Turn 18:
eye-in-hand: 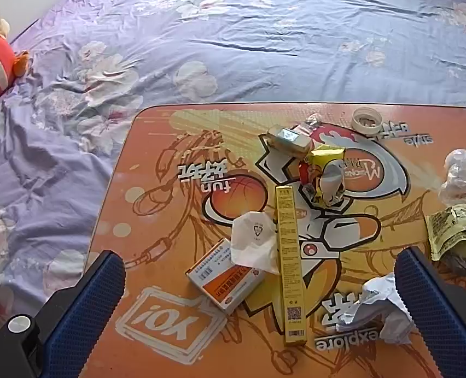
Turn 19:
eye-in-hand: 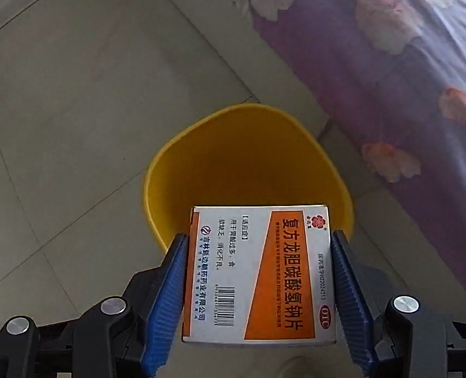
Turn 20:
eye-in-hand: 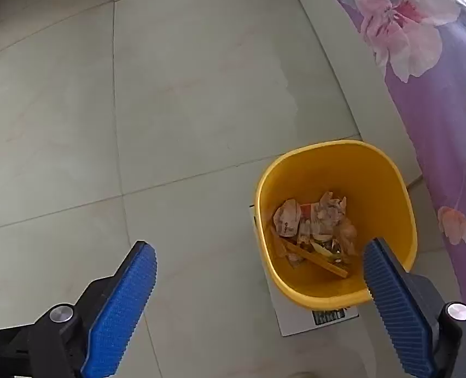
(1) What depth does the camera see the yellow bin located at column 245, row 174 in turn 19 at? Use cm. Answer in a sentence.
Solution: The range from the camera to the yellow bin located at column 245, row 174 in turn 19 is 59.1 centimeters.
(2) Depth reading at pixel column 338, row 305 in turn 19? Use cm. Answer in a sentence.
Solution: From the lens, pixel column 338, row 305 in turn 19 is about 9.7 centimeters away.
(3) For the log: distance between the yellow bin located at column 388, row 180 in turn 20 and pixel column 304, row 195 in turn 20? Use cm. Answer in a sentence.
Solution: The straight-line distance between the yellow bin located at column 388, row 180 in turn 20 and pixel column 304, row 195 in turn 20 is 20.0 centimeters.
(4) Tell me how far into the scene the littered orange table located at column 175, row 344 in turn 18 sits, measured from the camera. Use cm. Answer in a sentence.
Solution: The estimated depth of the littered orange table located at column 175, row 344 in turn 18 from the camera is 27.0 centimeters.
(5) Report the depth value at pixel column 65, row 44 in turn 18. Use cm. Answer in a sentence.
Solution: The camera is separated from pixel column 65, row 44 in turn 18 by 99.5 centimeters.
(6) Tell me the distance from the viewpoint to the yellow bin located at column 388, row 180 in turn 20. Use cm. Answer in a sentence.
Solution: The distance from the camera to the yellow bin located at column 388, row 180 in turn 20 is 45.7 centimeters.
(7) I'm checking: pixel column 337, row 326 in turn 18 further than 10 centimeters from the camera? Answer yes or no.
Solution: yes
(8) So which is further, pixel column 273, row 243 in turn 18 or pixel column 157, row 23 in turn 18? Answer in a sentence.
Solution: Of pixel column 273, row 243 in turn 18 and pixel column 157, row 23 in turn 18, the camera is farther from pixel column 157, row 23 in turn 18.
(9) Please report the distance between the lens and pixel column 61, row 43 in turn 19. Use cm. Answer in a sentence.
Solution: Pixel column 61, row 43 in turn 19 sits 85.8 centimeters from the camera.
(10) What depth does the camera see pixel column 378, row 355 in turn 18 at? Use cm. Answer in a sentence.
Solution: Relative to the camera, pixel column 378, row 355 in turn 18 sits at a depth of 24.1 centimeters.
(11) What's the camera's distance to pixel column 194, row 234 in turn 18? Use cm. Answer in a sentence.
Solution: The estimated depth of pixel column 194, row 234 in turn 18 from the camera is 33.0 centimeters.
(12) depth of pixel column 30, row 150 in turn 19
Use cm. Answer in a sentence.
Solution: By my estimate, pixel column 30, row 150 in turn 19 is 78.9 centimeters from the camera.
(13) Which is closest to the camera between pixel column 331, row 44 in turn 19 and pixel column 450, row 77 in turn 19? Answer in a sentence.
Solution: Pixel column 331, row 44 in turn 19 and pixel column 450, row 77 in turn 19 differ in depth, and the closer of them is pixel column 450, row 77 in turn 19.
